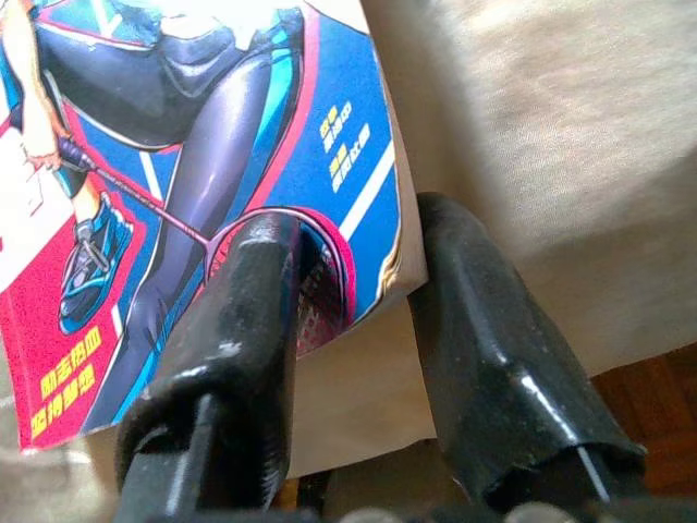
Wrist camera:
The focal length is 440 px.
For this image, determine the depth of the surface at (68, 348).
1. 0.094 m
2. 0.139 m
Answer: 2. 0.139 m
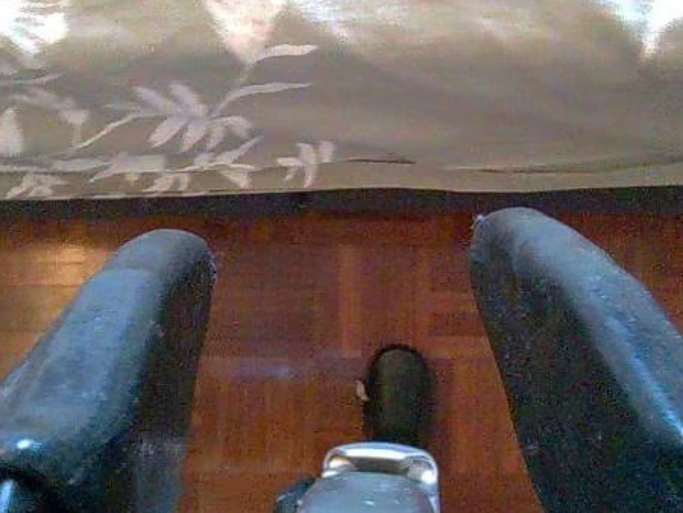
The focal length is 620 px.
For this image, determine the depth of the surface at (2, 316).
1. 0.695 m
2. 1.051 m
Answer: 1. 0.695 m
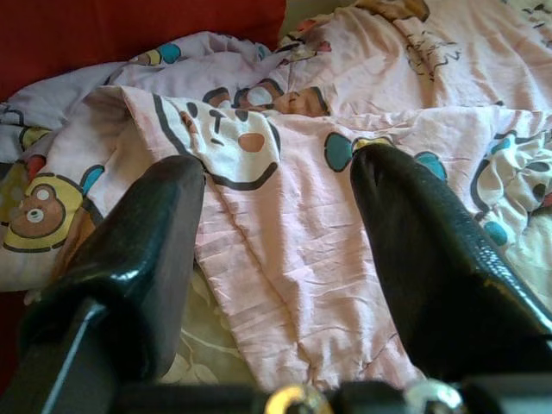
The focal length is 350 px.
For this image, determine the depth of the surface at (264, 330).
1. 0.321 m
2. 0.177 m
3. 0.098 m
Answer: 1. 0.321 m
